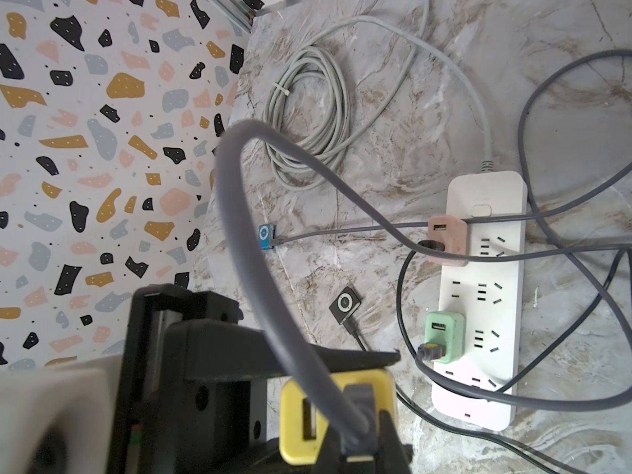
### If the arm picks up objects in order from the right of the image to the left, which does it grab first, the dark lead or the pink charger at (446, 233)?
The pink charger.

### If x runs from the photo's left edge rightward, is the dark lead's x minus the white strip's x positive?
No.

### If detections are sorted by top-left-origin y in ascending order, which comes first, the green charger at (443, 335) or the pink charger at (446, 233)?
The pink charger.

### If a robot cleared objects in order of distance from the camera, nearest first, would the dark lead be cleared before the green charger at (443, 335)?
No.

### If the frame stays fixed, which way must the picture move to put the white strip in the centre, right or left?
Left.

### Would the dark lead take up less of the picture if it were relocated to the green charger at (443, 335)'s position?
No.

